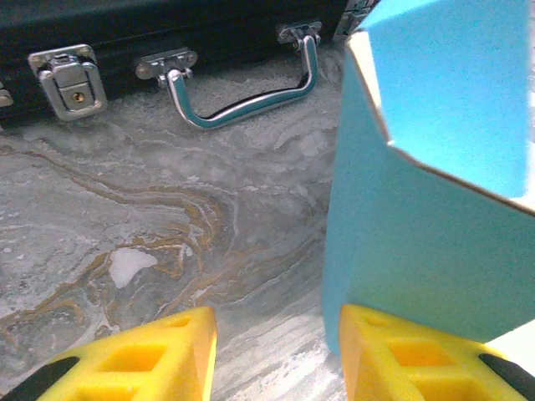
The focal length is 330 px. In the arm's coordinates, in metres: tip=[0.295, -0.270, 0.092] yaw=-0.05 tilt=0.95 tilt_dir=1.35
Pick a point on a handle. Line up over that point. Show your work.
Handle: pixel (262, 102)
Where the gripper would land: (239, 343)
Error right in the image ~ 0.006 m
Error up in the image ~ 0.143 m
Image right, in the arm's axes = (cos(yaw), sin(yaw)) = (cos(-0.05), sin(-0.05)) = (0.999, -0.050)
Image up, in the arm's axes = (-sin(yaw), cos(yaw)) = (0.050, 0.999)
Move = error right * image right + error up * image up = 0.006 * (0.999, -0.050) + 0.143 * (0.050, 0.999) = (0.013, 0.143) m
New position = tip + move = (0.295, -0.270) + (0.013, 0.143) = (0.308, -0.127) m
Distance to move = sqrt(0.013**2 + 0.143**2) = 0.144 m
Lined up already (within 0.02 m)? 0.144 >= 0.02, so no
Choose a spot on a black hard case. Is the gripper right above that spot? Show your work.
Black hard case: pixel (227, 31)
Where the gripper would land: (239, 343)
Error right in the image ~ -0.022 m
Error up in the image ~ 0.165 m
Image right, in the arm's axes = (cos(yaw), sin(yaw)) = (cos(-0.05), sin(-0.05)) = (0.999, -0.050)
Image up, in the arm's axes = (-sin(yaw), cos(yaw)) = (0.050, 0.999)
Move = error right * image right + error up * image up = -0.022 * (0.999, -0.050) + 0.165 * (0.050, 0.999) = (-0.014, 0.166) m
New position = tip + move = (0.295, -0.270) + (-0.014, 0.166) = (0.281, -0.104) m
Distance to move = sqrt((-0.014)**2 + 0.166**2) = 0.167 m
Lined up (within 0.02 m)? 0.167 >= 0.02, so no
